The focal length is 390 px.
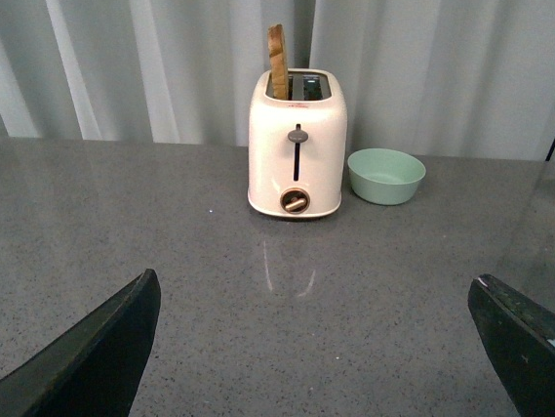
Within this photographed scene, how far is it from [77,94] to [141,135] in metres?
0.137

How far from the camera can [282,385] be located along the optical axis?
1.116 ft

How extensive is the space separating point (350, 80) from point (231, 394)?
560mm

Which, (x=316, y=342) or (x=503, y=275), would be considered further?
(x=503, y=275)

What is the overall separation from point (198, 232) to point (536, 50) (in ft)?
2.042

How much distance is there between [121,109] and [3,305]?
459 millimetres

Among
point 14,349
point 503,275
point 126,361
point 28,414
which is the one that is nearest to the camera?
point 28,414

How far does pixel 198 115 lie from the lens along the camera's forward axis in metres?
0.749

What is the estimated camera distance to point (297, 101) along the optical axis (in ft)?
1.691

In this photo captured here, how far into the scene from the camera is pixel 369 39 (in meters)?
0.658

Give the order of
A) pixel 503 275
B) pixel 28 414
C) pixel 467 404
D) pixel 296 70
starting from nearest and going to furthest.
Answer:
1. pixel 28 414
2. pixel 467 404
3. pixel 503 275
4. pixel 296 70

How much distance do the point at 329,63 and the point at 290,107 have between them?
0.240 m

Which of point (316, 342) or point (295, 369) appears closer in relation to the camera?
point (295, 369)

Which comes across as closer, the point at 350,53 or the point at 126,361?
the point at 126,361

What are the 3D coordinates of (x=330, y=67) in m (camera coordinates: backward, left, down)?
(-0.669, -0.091, -0.243)

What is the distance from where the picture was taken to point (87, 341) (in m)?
0.072

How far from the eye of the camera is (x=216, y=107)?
75.7cm

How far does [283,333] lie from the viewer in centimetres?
38.7

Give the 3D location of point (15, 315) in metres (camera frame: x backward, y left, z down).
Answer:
(-0.400, 0.272, 0.111)

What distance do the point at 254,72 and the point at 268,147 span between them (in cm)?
25.2

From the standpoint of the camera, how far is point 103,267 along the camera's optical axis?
46.6 centimetres

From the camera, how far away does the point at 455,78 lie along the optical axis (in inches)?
26.64

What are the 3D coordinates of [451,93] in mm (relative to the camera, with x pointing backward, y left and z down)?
(-692, -311, -206)
